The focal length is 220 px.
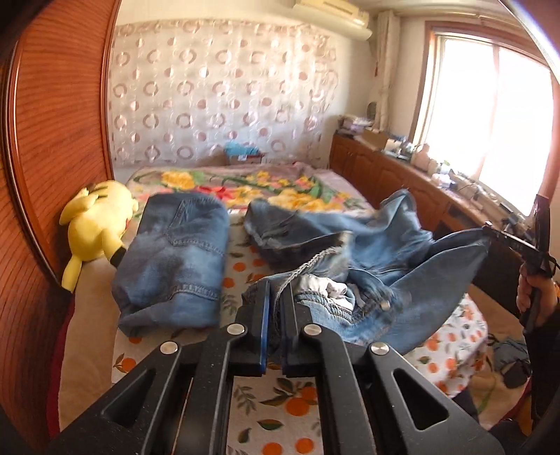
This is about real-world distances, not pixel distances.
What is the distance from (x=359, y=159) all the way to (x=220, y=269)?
1.944 meters

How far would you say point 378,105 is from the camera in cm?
172.4

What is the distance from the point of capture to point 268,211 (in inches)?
16.22

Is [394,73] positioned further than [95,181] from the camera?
Yes

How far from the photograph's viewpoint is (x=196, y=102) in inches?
60.79

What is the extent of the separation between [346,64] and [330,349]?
251.5 cm

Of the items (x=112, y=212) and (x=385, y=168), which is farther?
(x=385, y=168)

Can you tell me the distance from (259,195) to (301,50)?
1.605 metres

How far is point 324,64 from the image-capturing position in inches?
63.09

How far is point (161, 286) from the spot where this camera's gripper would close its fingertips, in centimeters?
17.3

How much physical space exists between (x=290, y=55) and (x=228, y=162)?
1216 mm

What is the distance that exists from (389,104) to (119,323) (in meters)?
2.476

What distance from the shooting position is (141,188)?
0.937 meters

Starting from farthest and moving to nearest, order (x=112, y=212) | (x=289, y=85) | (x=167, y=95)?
(x=289, y=85) → (x=167, y=95) → (x=112, y=212)

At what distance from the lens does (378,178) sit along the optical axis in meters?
1.673

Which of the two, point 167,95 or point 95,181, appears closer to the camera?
point 95,181

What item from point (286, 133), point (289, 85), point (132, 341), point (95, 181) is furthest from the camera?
point (286, 133)

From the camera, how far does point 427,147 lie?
4.483ft

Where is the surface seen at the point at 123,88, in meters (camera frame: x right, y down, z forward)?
(-1.311, -1.269, 1.190)

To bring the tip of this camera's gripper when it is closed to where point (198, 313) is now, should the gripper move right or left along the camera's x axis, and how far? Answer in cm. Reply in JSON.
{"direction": "left", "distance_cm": 8.8}

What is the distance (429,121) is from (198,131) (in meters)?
2.158

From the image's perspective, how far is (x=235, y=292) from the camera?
0.303 meters

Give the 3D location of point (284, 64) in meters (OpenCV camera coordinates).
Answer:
(0.087, -1.577, 1.538)

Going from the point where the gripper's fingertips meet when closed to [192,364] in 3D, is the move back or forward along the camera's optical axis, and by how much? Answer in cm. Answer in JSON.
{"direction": "back", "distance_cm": 7.2}

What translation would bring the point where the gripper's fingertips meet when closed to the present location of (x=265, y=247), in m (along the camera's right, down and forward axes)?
(-0.015, -0.015, 0.217)

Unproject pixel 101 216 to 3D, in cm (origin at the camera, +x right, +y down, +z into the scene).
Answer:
(-52.4, -5.6, 49.6)

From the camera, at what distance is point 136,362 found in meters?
0.188
